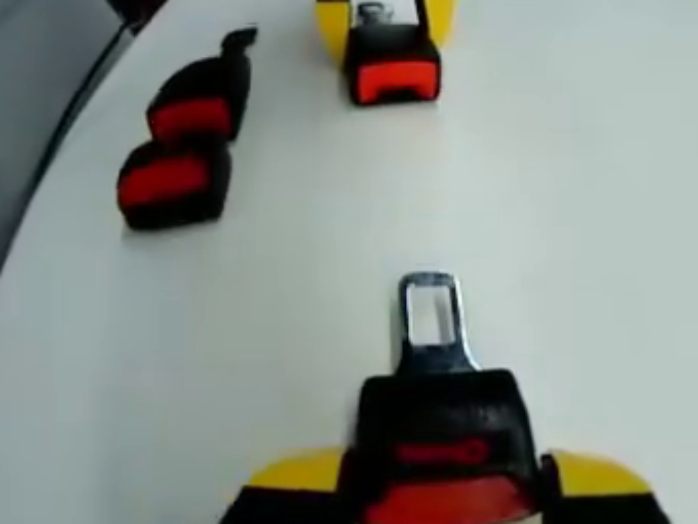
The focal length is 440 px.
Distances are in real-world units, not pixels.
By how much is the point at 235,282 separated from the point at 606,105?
24.1 cm

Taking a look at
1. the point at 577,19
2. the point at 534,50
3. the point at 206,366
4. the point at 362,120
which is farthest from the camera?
the point at 577,19

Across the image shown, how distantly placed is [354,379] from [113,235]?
14.2 centimetres

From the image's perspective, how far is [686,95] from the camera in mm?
239

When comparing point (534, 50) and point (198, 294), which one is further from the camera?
point (534, 50)

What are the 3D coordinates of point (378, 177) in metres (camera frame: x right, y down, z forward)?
(0.013, -0.040, 0.201)

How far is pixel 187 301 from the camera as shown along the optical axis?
17.1 cm

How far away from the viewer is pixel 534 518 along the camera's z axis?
0.109 meters

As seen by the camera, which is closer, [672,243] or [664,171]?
[672,243]

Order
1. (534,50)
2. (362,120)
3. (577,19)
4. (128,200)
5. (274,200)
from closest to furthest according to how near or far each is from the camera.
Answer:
1. (128,200)
2. (274,200)
3. (362,120)
4. (534,50)
5. (577,19)

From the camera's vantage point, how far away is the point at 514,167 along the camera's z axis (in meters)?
0.199

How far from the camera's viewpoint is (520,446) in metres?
0.099

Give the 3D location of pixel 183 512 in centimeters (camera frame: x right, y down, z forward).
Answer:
(-6.0, 8.3, 12.2)

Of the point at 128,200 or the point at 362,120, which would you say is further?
the point at 362,120

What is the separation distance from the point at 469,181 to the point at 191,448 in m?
0.163

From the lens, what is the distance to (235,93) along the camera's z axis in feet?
0.691

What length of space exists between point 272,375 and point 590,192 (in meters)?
0.166

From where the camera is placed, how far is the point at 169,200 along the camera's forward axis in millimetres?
175

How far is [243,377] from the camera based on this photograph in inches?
5.90

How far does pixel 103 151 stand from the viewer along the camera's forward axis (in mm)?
243

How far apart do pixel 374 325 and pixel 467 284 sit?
0.040m

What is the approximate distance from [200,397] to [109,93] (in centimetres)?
26.8

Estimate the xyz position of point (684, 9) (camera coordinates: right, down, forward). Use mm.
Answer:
(425, -347, 373)
